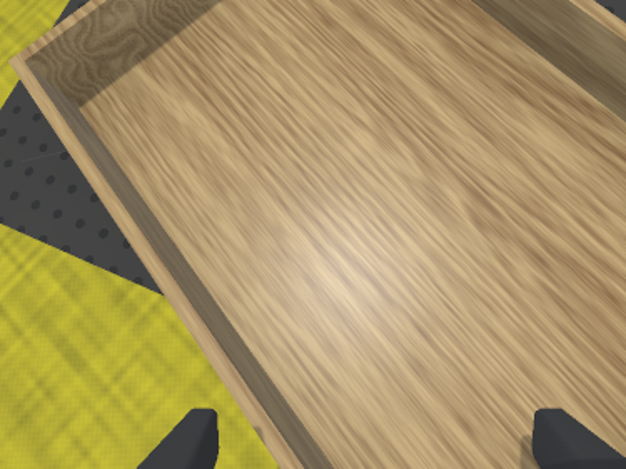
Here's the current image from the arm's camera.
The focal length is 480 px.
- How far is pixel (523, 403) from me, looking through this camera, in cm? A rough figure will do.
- 14cm
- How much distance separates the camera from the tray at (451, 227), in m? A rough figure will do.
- 0.16m
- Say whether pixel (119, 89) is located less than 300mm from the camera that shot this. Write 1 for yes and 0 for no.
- 1
